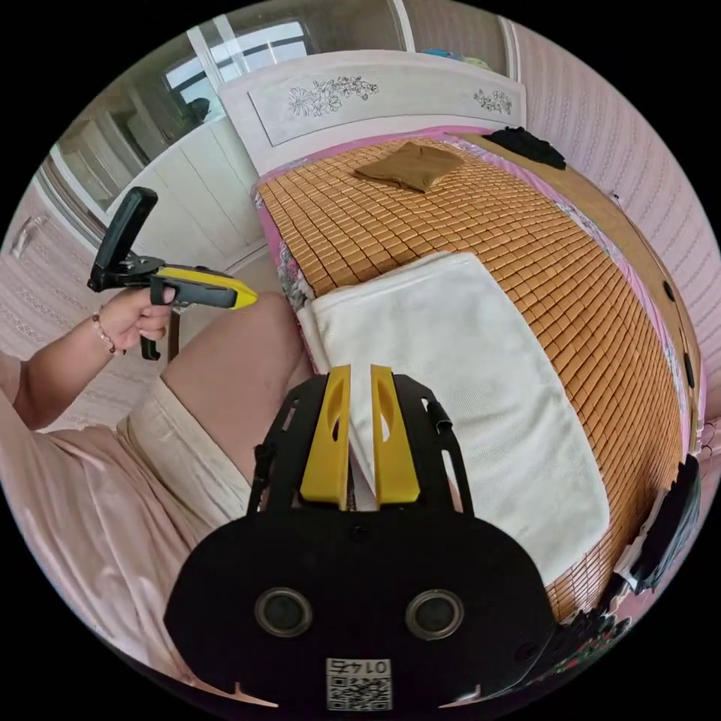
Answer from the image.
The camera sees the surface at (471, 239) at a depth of 33.9 cm.
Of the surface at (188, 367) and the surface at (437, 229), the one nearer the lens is the surface at (188, 367).
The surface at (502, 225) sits 34.8 cm from the camera.
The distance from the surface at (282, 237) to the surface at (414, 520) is 54.4 cm.
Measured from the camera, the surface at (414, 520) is 4.6 cm away.
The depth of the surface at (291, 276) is 38.2 cm.
